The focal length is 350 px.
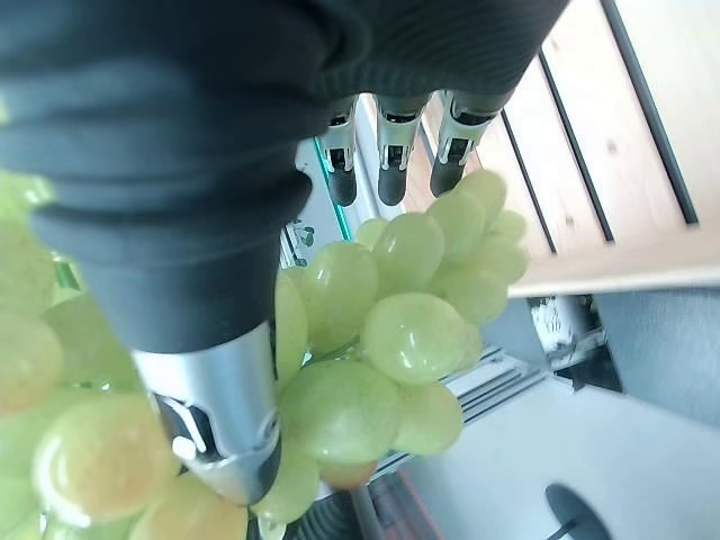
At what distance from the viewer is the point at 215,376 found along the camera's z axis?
6.6 cm

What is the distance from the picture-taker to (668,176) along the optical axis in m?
0.297

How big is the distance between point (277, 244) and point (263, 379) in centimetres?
2.8

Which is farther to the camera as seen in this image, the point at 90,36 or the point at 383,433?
the point at 383,433

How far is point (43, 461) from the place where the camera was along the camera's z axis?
0.079 metres

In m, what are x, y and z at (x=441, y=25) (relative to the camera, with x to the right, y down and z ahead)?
(0.017, -0.047, 0.063)

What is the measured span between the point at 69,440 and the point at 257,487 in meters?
0.043

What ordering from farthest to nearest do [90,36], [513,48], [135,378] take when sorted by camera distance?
[135,378] → [513,48] → [90,36]

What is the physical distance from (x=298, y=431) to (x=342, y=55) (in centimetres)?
9.0

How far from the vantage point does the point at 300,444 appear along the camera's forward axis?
3.95 inches

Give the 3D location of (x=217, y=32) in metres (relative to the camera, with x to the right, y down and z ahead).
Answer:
(-0.015, -0.030, 0.042)

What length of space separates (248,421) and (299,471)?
0.124 feet

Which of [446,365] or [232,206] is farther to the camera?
[446,365]

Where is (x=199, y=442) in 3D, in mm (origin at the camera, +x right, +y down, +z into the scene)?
(-29, 31, 72)

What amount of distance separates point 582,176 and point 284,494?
15.94 inches

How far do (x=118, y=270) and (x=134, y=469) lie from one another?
55 mm

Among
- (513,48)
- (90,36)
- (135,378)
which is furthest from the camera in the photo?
(135,378)

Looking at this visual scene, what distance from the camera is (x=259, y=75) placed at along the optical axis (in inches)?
1.83

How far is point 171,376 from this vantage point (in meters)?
0.065

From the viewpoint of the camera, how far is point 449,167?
0.163 metres

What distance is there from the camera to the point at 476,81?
0.274ft

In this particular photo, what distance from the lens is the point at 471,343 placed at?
0.102m
